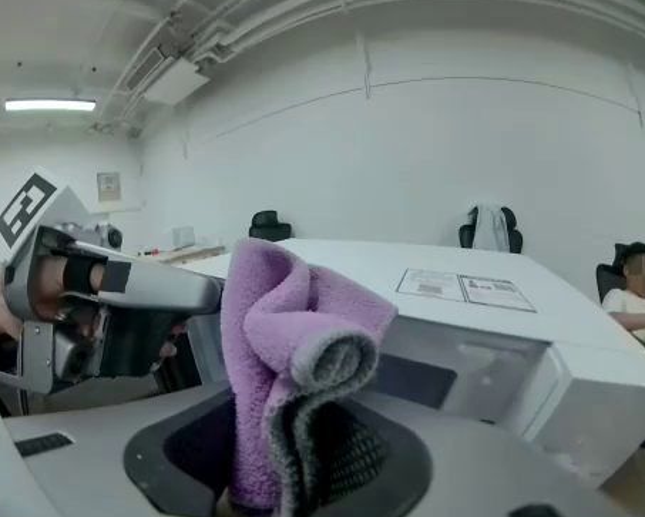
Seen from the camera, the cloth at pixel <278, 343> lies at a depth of eight centimetres.
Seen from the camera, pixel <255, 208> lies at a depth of two hundred twenty-nine centimetres.
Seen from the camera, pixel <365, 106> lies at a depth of one hundred sixty-six centimetres.
